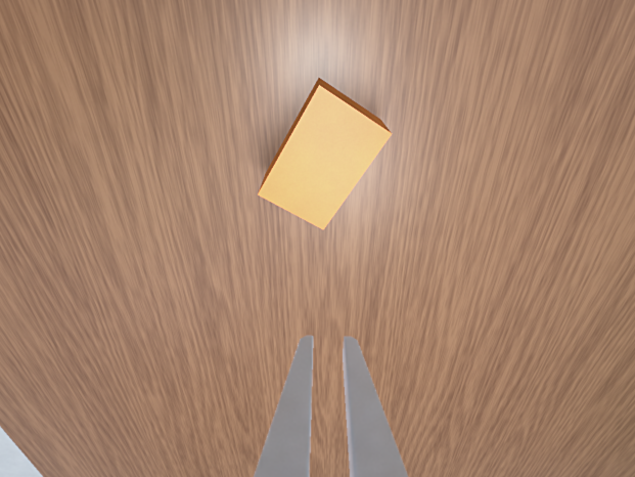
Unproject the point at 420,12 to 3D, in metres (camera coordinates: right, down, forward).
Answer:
(0.063, -0.138, 0.205)

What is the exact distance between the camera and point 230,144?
9.70 inches

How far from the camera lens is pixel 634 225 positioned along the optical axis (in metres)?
0.282

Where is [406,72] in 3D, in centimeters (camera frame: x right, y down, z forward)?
(5.9, -11.0, 22.2)

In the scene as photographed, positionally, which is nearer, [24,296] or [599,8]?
[599,8]

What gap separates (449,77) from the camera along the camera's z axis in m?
0.223

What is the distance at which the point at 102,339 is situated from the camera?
350 mm

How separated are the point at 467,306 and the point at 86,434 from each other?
19.64 inches

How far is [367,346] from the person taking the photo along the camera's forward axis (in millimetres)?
357

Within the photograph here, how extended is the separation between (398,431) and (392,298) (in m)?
0.230

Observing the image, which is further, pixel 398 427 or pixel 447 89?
pixel 398 427

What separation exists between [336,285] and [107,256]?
205 millimetres

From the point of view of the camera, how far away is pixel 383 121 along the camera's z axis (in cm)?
23.8

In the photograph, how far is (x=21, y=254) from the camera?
0.295 meters

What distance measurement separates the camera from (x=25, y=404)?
1.337 feet

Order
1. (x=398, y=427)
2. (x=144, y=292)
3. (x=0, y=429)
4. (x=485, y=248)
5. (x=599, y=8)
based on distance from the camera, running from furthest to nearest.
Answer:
(x=0, y=429) → (x=398, y=427) → (x=144, y=292) → (x=485, y=248) → (x=599, y=8)

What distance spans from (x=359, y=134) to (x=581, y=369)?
15.13 inches
